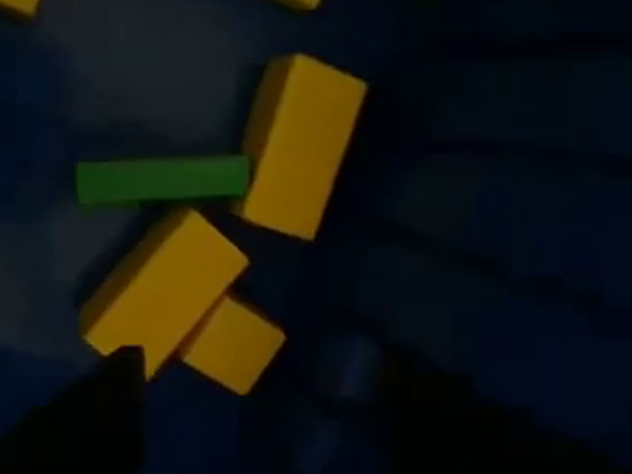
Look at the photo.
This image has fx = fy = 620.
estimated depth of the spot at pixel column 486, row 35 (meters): 0.202
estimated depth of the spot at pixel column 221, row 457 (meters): 0.244
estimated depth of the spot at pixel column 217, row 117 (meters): 0.226
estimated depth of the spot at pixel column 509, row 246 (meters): 0.165
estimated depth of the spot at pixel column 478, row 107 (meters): 0.192
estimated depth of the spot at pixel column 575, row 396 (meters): 0.135
